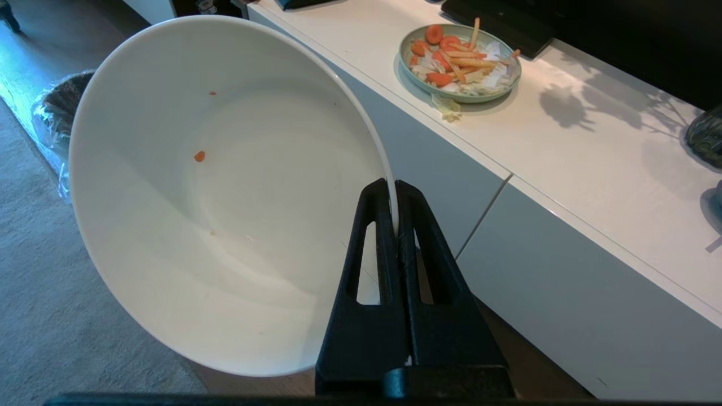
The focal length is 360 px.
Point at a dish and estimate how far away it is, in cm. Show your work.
Pixel: (494, 79)
Opposite edges: (401, 44), (517, 81)
Apparent span = √((517 − 401)² + (81 − 44)²) = 122 px
Physical span ≈ 19.6 cm
Distance from the camera = focal length × physical span ÷ apparent span = 360 × 19.6 ÷ 122 = 57.8 cm
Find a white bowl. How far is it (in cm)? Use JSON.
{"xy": [216, 233], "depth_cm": 19.1}
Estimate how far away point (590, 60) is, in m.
0.648
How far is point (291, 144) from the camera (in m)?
0.173
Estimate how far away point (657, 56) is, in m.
0.613
